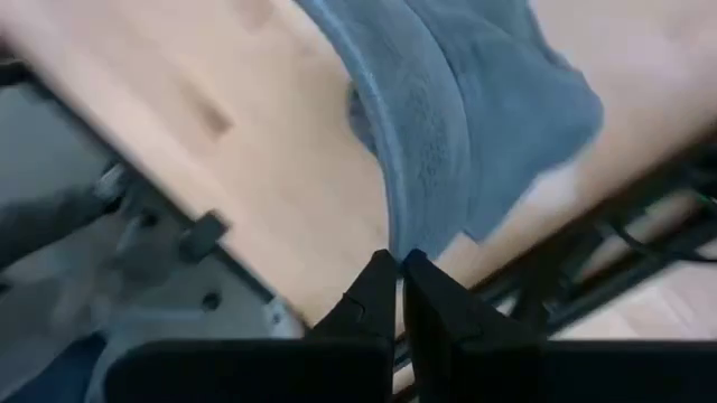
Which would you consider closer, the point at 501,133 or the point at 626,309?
the point at 501,133

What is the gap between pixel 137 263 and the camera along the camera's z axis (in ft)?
1.170

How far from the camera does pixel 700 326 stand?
1.055 feet

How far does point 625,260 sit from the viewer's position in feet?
0.995

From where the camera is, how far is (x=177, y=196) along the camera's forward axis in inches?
13.49

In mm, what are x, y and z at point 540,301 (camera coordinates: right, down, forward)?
(157, 85, 313)

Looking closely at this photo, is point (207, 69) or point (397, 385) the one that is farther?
point (397, 385)

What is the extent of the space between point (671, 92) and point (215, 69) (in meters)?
0.353

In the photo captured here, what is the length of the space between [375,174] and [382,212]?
3.6cm

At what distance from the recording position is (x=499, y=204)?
0.303 m

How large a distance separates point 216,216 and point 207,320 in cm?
11.0

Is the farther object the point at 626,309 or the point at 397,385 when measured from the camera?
the point at 397,385

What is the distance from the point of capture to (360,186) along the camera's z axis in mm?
319

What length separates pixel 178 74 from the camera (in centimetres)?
30.2

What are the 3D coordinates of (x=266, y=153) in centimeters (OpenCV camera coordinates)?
(-8.3, -4.4, 31.8)

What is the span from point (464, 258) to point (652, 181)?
0.160 meters

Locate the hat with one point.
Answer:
(471, 101)

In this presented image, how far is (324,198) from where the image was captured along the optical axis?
1.071ft
